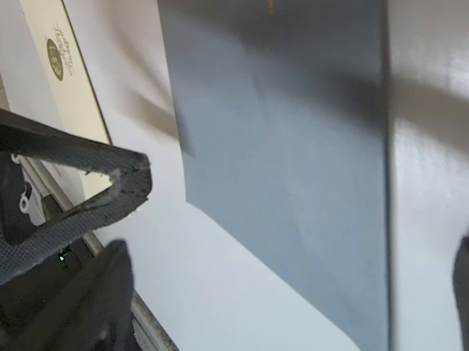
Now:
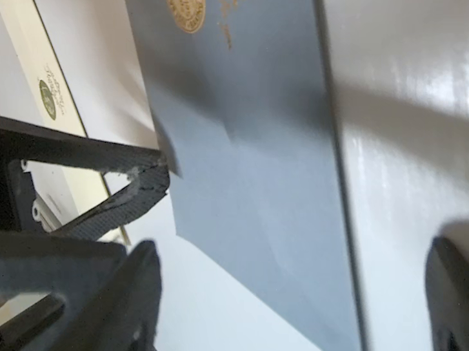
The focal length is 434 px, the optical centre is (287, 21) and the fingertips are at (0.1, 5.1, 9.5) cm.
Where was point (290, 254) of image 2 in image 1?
[316, 230]
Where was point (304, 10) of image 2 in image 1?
out of view
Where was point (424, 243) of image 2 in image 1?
[454, 238]
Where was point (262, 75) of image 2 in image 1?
[305, 43]
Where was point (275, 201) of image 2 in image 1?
[305, 177]
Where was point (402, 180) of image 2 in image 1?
[438, 172]
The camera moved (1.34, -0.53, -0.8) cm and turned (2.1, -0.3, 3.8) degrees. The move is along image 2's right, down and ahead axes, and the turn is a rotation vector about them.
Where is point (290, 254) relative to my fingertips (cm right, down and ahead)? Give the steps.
Match in image 1: (316, 230)
Lens distortion: small
Without the rotation = (316, 230) rotated by (-2.1, 0.3, -3.8) degrees = (333, 248)
Shift in x = 333 - 290 = 43 px
Pixels from centre = 333 - 287 = 46 px
Depth = (focal length · move right - pixels from centre · move ahead) / shift = (434 · 1.34 - 46 · (-0.8)) / 43 = (581.56 - (-36.8)) / 43 = 618.36 / 43 = 14.4 cm
Right of the camera ≈ 0.1 cm
Down from the camera ≈ 7.2 cm
From the fingertips = (right, down, depth) - fingertips = (0.1, 7.2, 14.4) - (0.1, 5.1, 9.5) = (0.0, 2.1, 4.9) cm
Between the fingers? no
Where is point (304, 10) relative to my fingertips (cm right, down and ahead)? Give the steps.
Match in image 1: out of view, so can't triangulate
Estimated depth ≈ 10.7 cm
Right of the camera = (x - centre x) · depth / focal length = (304 - 287) · 10.7 / 434 = 0.4 cm
Down from the camera = (y - centre y) · depth / focal length = (10 - 21) · 10.7 / 434 = -0.3 cm
From the fingertips = (right, down, depth) - fingertips = (0.4, -0.3, 10.7) - (0.1, 5.1, 9.5) = (0.3, -5.4, 1.2) cm
Between the fingers? no
